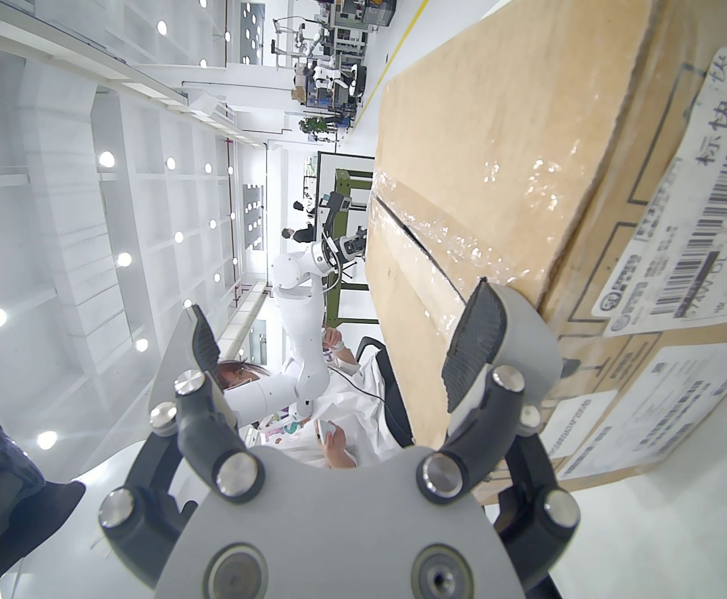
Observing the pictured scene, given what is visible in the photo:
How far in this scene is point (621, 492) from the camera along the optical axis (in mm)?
179

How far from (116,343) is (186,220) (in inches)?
113.77

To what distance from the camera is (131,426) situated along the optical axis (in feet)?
14.30

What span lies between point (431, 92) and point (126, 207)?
606.7cm

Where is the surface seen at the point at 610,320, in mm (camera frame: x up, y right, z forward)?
(-11, 87, 86)

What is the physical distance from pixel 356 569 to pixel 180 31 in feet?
25.71

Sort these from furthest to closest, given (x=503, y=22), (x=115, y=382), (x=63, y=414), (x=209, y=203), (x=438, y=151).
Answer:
1. (x=209, y=203)
2. (x=115, y=382)
3. (x=63, y=414)
4. (x=438, y=151)
5. (x=503, y=22)

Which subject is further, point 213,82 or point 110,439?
point 213,82

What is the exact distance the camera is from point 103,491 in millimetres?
338

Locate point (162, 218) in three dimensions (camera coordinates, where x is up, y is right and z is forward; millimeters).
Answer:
(1362, -3820, 5277)

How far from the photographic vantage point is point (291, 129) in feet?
21.17

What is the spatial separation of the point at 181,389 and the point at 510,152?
0.13 meters

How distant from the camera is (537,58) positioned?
0.260 feet

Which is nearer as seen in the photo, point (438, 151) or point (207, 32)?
point (438, 151)

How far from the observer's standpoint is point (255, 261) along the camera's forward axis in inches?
290.96

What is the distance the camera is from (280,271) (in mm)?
571

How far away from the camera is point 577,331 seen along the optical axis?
0.09m

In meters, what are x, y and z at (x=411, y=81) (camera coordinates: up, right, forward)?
(0.155, 0.043, 0.198)

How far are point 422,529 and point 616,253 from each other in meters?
0.09

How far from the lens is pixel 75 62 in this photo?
3.17 metres

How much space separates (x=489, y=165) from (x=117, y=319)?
6018mm

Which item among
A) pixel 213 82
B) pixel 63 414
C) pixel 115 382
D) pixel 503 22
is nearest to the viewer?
pixel 503 22
